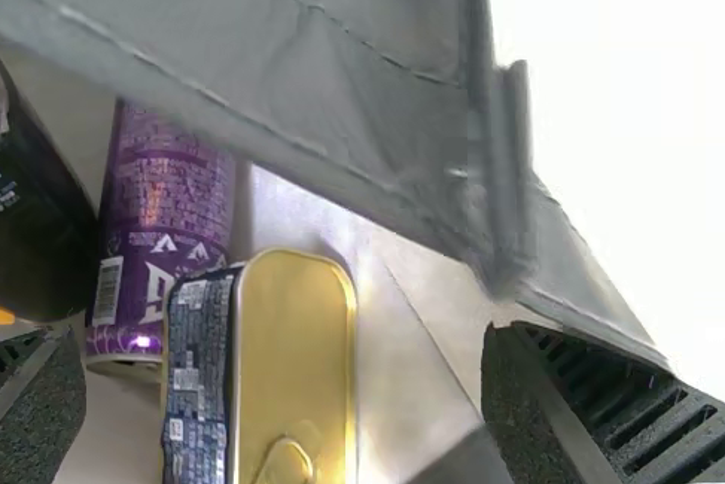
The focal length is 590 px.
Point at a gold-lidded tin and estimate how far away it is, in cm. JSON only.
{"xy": [259, 422], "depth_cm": 20.1}
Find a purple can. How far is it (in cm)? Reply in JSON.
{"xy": [167, 188], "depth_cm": 23.8}
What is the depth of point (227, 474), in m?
0.193
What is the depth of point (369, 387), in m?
0.256
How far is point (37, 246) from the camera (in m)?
0.205
